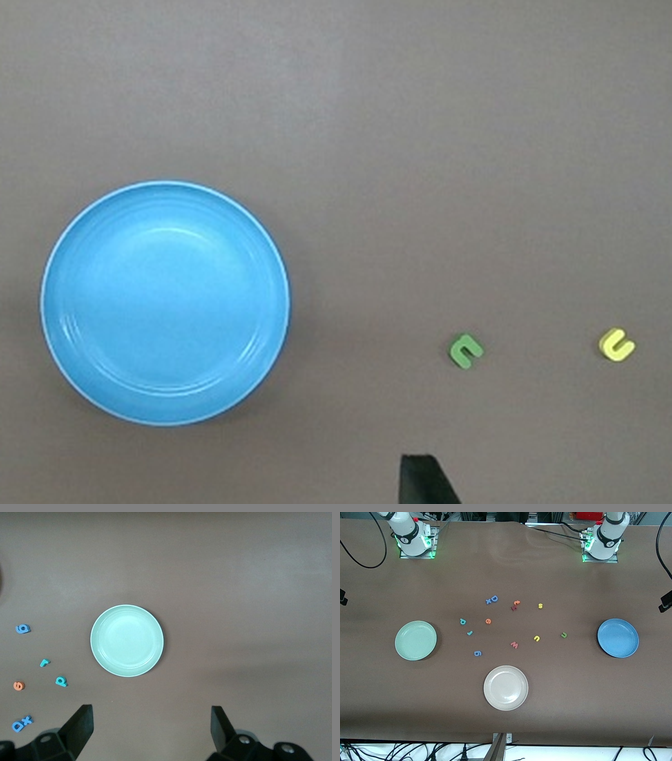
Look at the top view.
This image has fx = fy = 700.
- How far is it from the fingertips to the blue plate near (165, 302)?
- 419 mm
